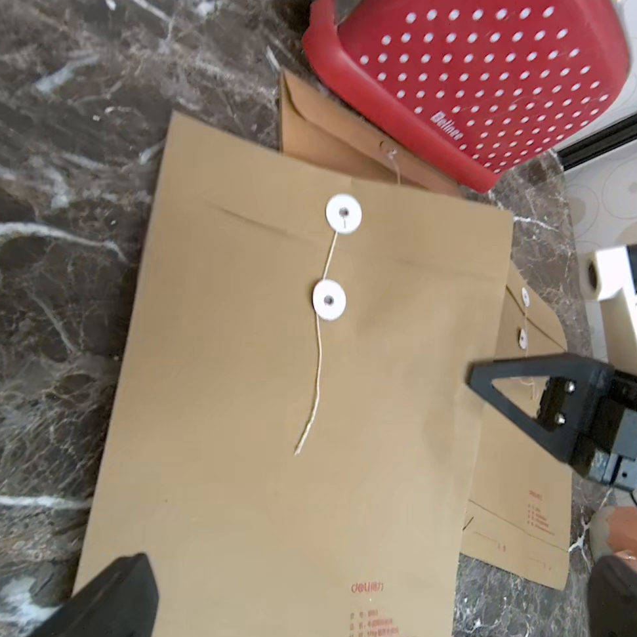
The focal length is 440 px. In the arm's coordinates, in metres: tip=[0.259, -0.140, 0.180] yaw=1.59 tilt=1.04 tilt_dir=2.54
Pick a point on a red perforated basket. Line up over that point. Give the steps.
Red perforated basket: at (478, 56)
Where the gripper would land: (117, 528)
Error right in the image ≈ 0.176 m
Error up in the image ≈ 0.316 m
Image right, in the arm's axes = (cos(yaw), sin(yaw)) = (cos(1.59), sin(1.59)) = (-0.019, 1.000)
Image up, in the arm's axes = (-sin(yaw), cos(yaw)) = (-1.000, -0.019)
Move = error right × image right + error up × image up = 0.176 × (-0.019, 1.000) + 0.316 × (-1.000, -0.019) = (-0.319, 0.170) m
Target = tip + move = (0.259, -0.140) + (-0.319, 0.170) = (-0.060, 0.030) m
Length of the move = √((-0.319)² + 0.170²) = 0.361 m
Already lined up (within 0.02 m)? 0.361 ≥ 0.02, so no
